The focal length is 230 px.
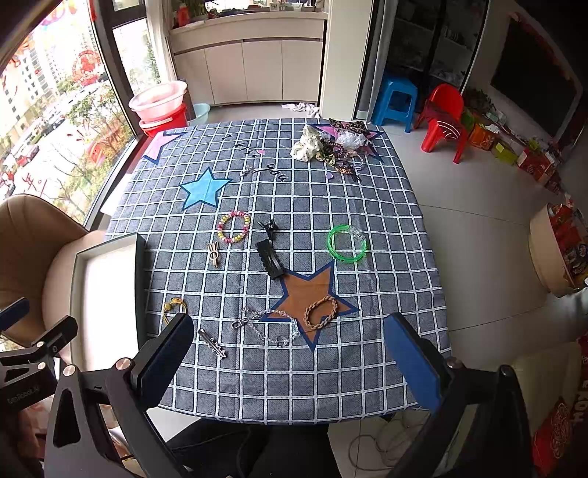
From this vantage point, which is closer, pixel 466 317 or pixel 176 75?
pixel 466 317

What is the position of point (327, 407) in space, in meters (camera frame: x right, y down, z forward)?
(0.063, 0.248, 0.293)

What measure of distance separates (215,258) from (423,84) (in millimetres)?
2168

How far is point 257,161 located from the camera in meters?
0.525

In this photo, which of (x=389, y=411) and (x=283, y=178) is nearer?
(x=389, y=411)

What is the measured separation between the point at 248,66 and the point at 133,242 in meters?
1.606

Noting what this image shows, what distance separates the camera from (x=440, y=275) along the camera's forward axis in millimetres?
979

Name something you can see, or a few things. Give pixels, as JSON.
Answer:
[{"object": "green bangle", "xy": [346, 243]}, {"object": "clear bead bracelet", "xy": [272, 327]}, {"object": "braided bracelet", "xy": [322, 312]}]

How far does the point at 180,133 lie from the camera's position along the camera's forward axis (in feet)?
1.982

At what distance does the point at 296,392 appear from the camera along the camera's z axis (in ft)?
1.012

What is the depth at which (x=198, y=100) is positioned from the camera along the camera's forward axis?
1.497 meters

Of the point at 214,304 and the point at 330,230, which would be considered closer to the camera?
the point at 214,304

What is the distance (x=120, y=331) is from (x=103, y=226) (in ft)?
3.441

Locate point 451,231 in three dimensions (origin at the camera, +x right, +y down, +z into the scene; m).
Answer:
(0.989, -0.122, 1.101)

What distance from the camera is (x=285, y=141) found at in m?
0.564

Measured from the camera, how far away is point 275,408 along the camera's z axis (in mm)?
293

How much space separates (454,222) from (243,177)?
1.305 meters

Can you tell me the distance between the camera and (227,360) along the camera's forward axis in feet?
1.073
